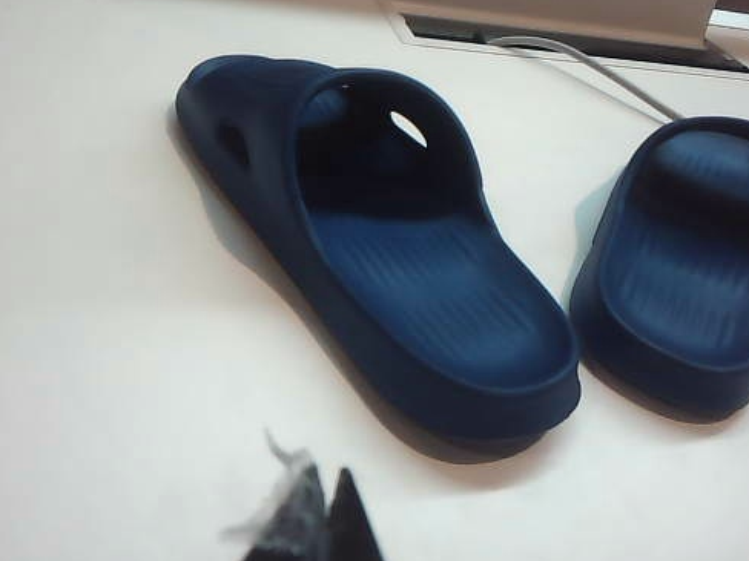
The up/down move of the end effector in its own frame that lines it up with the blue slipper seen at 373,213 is 3.2 in down.
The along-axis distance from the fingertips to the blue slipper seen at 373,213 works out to 8.9 in.
